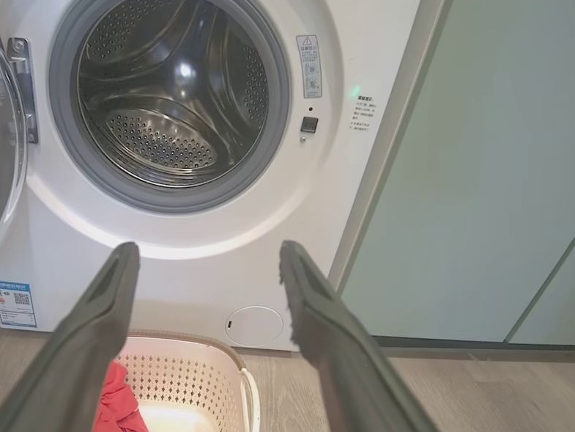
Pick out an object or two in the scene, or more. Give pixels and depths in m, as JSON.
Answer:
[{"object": "grey seal", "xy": [170, 202], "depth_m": 0.563}]

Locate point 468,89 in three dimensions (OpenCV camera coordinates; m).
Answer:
(0.249, -0.177, 0.549)

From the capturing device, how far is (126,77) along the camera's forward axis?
457 millimetres

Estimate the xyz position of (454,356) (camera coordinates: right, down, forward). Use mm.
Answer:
(385, 328, 928)

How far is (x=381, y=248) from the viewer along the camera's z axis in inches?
26.23

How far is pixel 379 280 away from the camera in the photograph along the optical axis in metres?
0.705

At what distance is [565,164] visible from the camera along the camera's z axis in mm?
656

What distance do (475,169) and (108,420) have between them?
0.656m

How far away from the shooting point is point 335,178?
0.570 m

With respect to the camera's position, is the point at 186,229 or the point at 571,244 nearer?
the point at 186,229

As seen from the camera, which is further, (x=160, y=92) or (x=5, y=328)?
(x=5, y=328)

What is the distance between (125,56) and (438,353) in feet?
2.975

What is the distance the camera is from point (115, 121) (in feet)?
1.577

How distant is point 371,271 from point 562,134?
0.361 m

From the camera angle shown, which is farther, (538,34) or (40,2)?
(538,34)

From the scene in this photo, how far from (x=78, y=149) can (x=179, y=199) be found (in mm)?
168

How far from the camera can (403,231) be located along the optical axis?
656mm

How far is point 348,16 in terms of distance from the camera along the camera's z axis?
1.509 feet
